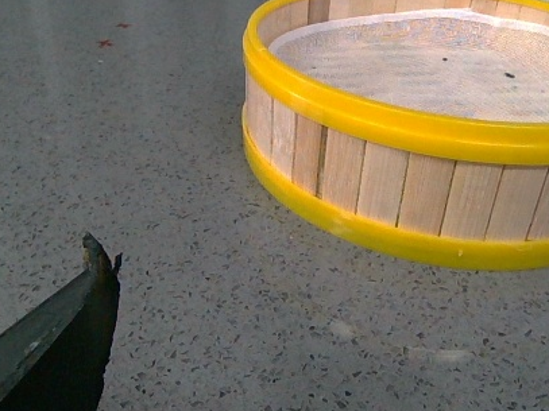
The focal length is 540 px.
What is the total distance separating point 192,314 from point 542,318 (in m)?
0.13

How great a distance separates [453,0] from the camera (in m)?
0.36

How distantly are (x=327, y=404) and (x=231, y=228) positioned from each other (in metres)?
0.09

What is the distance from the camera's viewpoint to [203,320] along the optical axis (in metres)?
0.20

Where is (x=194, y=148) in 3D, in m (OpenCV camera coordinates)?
(-0.044, -0.031, 0.297)

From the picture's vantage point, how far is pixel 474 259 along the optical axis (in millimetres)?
220

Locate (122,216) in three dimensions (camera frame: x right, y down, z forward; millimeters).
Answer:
(-69, 5, 248)

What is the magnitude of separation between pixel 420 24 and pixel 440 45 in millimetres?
21

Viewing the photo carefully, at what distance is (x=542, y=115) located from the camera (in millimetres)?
282

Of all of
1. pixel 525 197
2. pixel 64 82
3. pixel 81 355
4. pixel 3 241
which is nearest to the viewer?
pixel 81 355

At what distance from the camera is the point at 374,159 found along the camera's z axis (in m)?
0.21

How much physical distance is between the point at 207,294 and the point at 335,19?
8.91 inches

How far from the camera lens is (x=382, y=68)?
0.33m

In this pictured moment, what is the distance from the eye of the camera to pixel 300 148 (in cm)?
23.2

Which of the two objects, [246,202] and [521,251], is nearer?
[521,251]

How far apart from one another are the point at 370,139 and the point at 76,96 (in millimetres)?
224

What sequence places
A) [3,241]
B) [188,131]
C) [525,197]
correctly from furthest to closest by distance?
[188,131] > [3,241] > [525,197]

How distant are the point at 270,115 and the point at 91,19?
0.32 m

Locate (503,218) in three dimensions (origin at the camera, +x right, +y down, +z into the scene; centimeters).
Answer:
(9.0, 0.5, 20.9)

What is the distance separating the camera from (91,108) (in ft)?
1.10

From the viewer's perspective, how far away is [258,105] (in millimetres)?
250

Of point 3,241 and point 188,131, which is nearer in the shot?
point 3,241

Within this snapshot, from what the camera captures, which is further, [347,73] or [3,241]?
[347,73]
